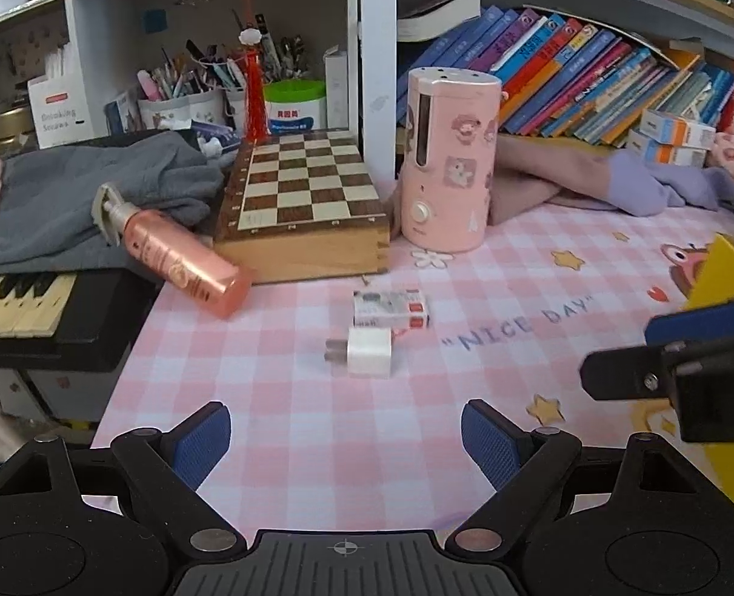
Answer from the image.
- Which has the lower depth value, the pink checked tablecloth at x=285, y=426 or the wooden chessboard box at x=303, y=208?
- the pink checked tablecloth
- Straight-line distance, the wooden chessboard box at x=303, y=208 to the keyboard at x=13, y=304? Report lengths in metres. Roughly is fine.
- 0.29 m
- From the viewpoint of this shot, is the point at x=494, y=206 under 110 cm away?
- yes
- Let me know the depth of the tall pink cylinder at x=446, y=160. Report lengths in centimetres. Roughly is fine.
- 37 cm
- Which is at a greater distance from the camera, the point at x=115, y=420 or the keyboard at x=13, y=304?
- the keyboard at x=13, y=304
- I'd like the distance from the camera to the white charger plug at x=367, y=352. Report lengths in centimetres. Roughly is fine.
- 29 cm
